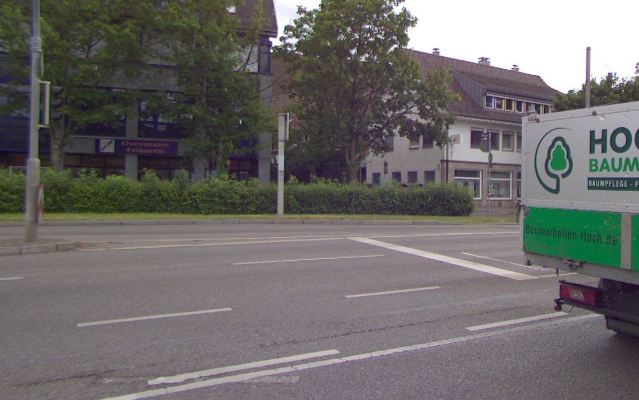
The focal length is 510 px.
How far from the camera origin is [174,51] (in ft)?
92.8

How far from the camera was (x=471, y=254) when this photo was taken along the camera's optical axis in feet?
13.0

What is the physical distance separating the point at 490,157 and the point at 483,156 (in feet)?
0.30

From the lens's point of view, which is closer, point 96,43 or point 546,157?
point 546,157

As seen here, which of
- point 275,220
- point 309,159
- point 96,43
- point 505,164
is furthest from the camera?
point 309,159

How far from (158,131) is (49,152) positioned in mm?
6327

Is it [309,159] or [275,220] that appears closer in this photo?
[275,220]

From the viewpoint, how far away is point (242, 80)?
27.3 metres

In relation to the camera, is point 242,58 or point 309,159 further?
point 309,159

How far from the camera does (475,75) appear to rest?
40102mm

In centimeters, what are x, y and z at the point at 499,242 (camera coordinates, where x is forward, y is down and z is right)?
(369, 31, 133)

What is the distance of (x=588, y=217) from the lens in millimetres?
2967

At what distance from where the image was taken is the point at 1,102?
2745cm

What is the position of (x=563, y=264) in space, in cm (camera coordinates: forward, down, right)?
(315, 40, 157)

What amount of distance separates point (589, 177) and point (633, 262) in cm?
55

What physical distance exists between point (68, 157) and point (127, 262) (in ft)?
91.8

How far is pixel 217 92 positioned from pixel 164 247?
17.8m

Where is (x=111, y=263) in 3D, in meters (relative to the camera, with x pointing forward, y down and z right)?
(9.13, 1.00, -3.41)

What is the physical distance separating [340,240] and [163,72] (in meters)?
21.2

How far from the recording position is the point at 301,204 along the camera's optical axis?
22.9m

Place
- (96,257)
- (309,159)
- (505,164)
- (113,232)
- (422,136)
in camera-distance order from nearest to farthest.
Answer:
(505,164)
(96,257)
(113,232)
(422,136)
(309,159)

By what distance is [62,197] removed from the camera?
2112 centimetres

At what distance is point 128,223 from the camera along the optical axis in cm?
1592
